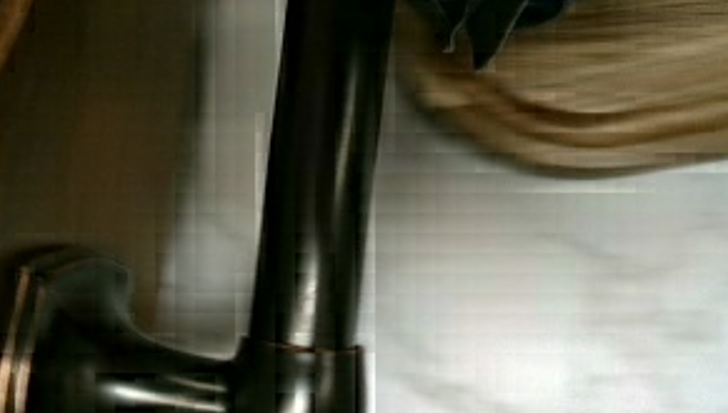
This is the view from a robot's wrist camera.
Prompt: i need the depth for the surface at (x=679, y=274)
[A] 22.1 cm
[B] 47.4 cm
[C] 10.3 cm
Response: A

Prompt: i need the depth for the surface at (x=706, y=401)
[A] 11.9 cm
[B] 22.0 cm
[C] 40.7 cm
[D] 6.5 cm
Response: B

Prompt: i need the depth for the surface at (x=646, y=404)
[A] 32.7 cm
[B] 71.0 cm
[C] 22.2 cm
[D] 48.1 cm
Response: C

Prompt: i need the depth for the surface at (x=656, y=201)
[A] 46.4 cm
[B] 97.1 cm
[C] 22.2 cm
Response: C

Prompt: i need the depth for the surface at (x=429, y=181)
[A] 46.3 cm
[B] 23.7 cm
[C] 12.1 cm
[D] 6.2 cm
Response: B

